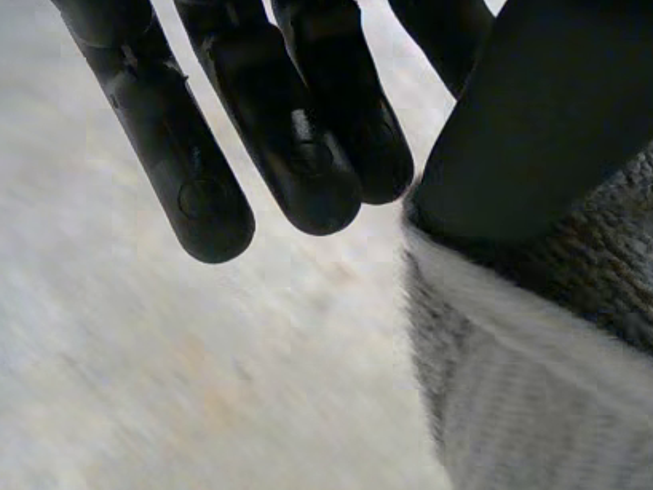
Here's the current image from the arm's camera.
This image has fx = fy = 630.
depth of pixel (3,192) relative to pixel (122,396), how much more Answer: Close to 17.3 cm.
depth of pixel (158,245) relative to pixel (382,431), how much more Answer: Close to 15.7 cm.
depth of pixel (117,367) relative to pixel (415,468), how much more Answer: Close to 10.5 cm.
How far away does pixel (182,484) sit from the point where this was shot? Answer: Roughly 58.0 cm from the viewpoint.
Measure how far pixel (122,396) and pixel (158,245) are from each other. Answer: 17.5 cm
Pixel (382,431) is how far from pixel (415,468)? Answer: I get 4.5 cm.
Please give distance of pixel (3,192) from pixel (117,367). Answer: About 30.7 cm.
